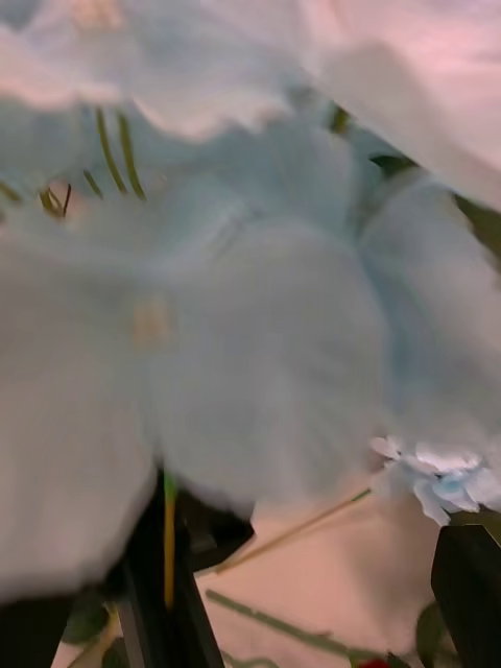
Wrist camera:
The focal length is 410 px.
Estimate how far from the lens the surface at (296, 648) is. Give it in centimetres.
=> 32.0
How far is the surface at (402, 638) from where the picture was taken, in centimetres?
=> 30.5
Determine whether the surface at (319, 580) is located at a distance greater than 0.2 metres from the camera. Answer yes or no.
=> Yes
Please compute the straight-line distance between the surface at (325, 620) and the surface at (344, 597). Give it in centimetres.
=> 2.4
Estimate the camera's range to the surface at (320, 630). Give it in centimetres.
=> 32.4
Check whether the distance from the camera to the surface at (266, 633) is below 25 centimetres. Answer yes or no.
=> No
